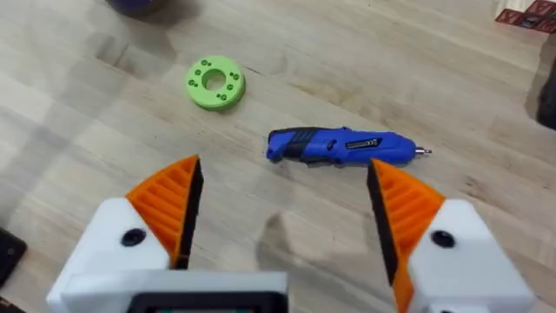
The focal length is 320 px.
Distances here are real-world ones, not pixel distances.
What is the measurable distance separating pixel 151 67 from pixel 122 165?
16.7 centimetres

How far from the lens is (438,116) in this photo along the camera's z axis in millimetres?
477

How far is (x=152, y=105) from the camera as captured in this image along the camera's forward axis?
501 mm

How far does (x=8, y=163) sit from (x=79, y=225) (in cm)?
15.8

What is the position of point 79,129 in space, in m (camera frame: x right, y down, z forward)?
(-0.315, -0.034, 0.494)

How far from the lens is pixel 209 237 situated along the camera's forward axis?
0.442m

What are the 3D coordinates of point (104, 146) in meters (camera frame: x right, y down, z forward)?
(-0.271, -0.008, 0.485)

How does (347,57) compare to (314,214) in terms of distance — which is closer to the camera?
(314,214)

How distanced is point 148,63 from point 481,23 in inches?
21.65

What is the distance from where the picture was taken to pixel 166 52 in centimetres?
52.6

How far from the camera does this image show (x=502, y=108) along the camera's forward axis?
0.477 m

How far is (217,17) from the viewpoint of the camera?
0.542 meters

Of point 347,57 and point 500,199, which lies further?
point 347,57

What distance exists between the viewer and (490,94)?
484 mm

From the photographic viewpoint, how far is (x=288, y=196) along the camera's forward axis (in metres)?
0.453

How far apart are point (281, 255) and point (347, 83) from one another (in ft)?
0.909

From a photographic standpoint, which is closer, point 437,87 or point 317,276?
point 317,276

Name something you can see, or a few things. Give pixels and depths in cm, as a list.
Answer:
- screwdriver (345, 144): 42.6 cm
